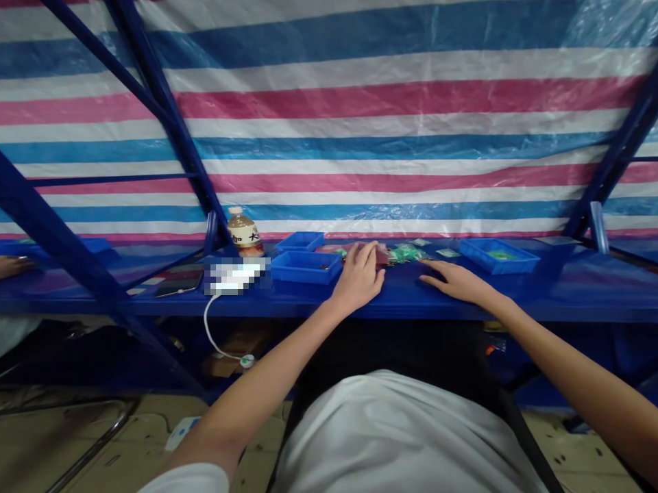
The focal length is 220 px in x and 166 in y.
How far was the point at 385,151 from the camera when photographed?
60.3cm

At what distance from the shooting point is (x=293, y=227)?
0.782m

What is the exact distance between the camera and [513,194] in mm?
584

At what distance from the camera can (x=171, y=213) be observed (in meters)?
0.841

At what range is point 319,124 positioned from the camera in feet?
1.969

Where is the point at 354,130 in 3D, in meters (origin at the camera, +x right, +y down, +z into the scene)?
(0.072, -0.416, 0.583)

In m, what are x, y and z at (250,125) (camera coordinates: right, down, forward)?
(-0.212, -0.447, 0.638)

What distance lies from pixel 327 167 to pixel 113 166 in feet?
2.211

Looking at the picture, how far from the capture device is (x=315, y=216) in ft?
2.594

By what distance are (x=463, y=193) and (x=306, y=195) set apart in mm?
518

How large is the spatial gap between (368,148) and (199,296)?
646 millimetres

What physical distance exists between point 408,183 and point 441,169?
104 millimetres

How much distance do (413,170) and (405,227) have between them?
0.773ft

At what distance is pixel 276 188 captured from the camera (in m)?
0.732

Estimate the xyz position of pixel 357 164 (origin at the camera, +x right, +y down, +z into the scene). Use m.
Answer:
(0.089, -0.330, 0.656)

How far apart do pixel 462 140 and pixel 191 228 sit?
0.949 meters

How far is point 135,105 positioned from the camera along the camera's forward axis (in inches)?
24.32

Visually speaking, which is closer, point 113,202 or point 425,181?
point 425,181

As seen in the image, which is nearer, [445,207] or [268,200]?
[445,207]

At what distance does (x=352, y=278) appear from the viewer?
36.7 cm

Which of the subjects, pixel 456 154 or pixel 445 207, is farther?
pixel 445 207
